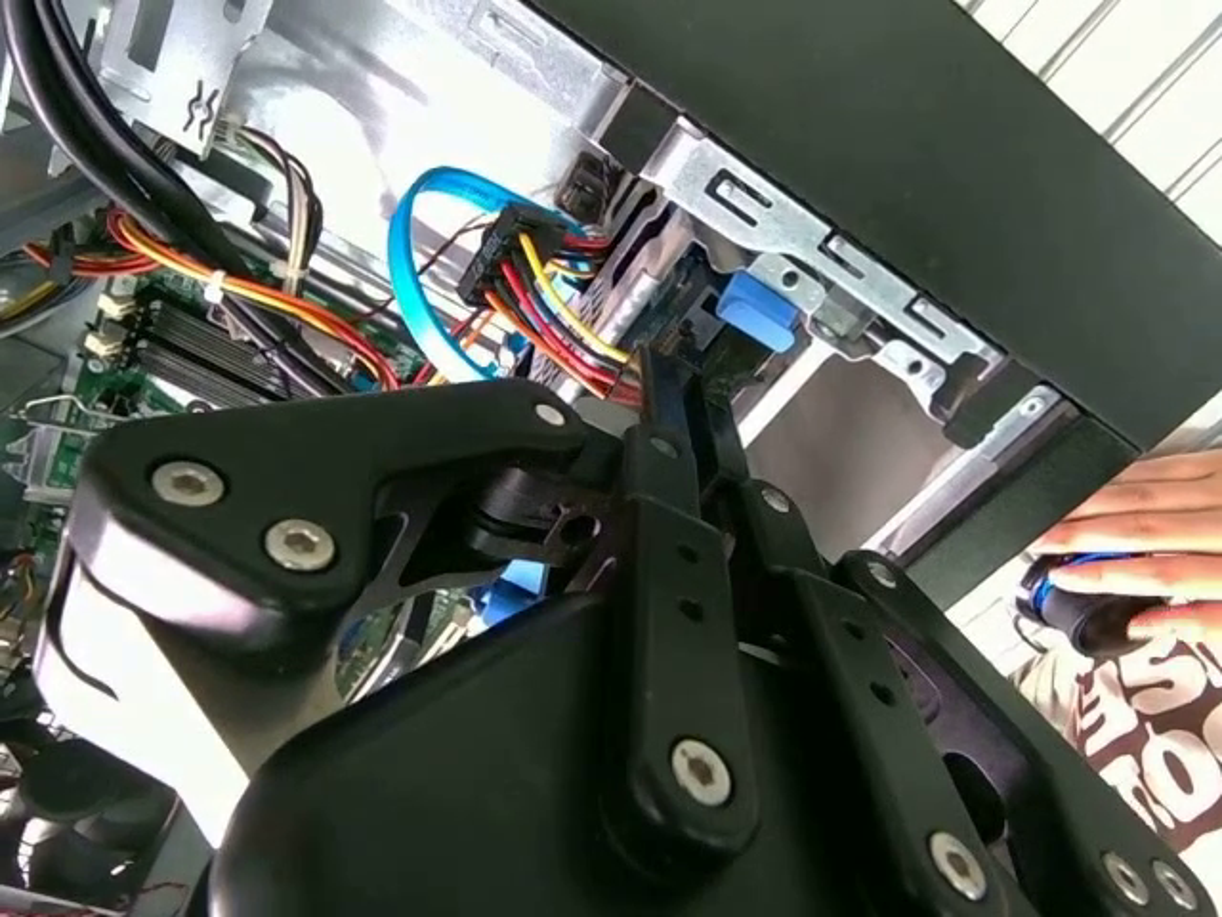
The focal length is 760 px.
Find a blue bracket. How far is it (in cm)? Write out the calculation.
Position in the image: (757, 310)
Endpoints: (721, 288), (793, 332)
Span in pixels = sqrt((793 - 721)^2 + (332 - 288)^2) = 84 px
Physical span ≈ 1.7 cm
Depth = focal length * physical span / span in pixels = 760 * 1.7 / 84 = 15.4 cm
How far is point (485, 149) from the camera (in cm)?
28.9
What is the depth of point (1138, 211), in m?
0.131
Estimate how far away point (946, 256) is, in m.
0.135
